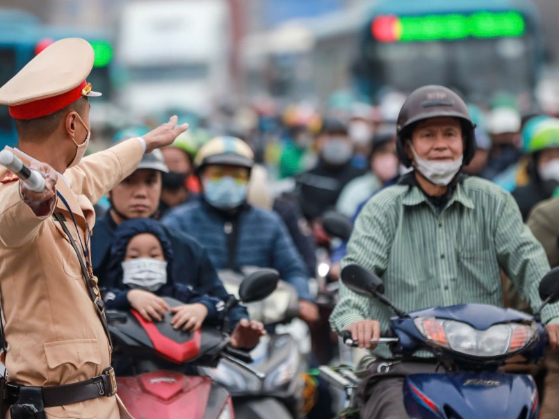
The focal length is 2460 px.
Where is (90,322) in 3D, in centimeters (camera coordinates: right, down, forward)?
(-61, 37, 795)

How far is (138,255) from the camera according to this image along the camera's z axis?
10.6 metres

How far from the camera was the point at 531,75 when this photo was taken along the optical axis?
4091cm

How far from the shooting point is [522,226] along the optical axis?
10.7 m

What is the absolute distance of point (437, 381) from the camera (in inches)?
362

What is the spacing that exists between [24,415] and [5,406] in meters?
0.15

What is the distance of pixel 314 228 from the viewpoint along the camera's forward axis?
19594 millimetres

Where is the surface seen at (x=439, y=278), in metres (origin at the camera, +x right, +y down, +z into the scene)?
(0.68, 0.29, 10.53)

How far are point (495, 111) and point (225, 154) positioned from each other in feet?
48.4

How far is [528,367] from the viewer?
11.9 m

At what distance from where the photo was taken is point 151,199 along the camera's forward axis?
12062mm

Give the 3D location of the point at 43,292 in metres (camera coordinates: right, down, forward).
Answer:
(-0.74, 0.26, 7.72)

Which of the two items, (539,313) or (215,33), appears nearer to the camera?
(539,313)

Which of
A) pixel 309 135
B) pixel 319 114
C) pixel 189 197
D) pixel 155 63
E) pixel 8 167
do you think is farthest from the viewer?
pixel 155 63

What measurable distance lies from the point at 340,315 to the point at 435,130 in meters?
1.02

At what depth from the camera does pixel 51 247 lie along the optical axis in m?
7.71

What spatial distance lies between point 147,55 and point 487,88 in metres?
29.5

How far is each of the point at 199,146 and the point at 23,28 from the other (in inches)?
1456

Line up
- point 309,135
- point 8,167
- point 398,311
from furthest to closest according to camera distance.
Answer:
1. point 309,135
2. point 398,311
3. point 8,167

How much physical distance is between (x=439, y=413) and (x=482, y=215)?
1.88 m

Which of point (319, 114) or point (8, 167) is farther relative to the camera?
point (319, 114)

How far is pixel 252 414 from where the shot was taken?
464 inches

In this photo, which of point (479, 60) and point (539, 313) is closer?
point (539, 313)
